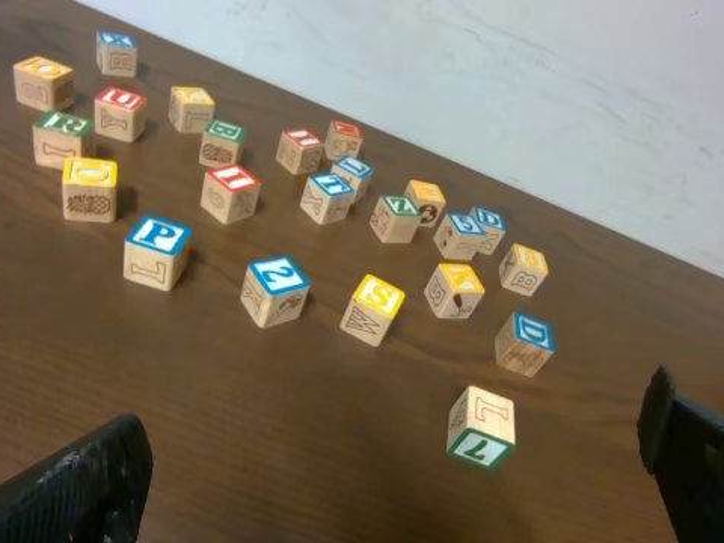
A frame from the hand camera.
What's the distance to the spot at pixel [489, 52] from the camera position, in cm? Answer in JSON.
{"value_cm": 52.5}
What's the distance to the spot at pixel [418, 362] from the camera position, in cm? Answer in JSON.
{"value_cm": 33.4}
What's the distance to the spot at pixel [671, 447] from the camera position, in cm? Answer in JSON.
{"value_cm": 8.3}
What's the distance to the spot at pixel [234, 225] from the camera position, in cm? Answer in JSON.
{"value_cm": 37.7}
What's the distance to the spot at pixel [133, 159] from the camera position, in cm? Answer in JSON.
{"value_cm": 39.8}
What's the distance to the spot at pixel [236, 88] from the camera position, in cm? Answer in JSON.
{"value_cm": 55.5}
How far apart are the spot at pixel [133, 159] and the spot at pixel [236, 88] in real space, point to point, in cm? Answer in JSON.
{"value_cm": 20.0}
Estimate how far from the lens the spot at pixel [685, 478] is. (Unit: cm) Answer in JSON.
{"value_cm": 8.0}
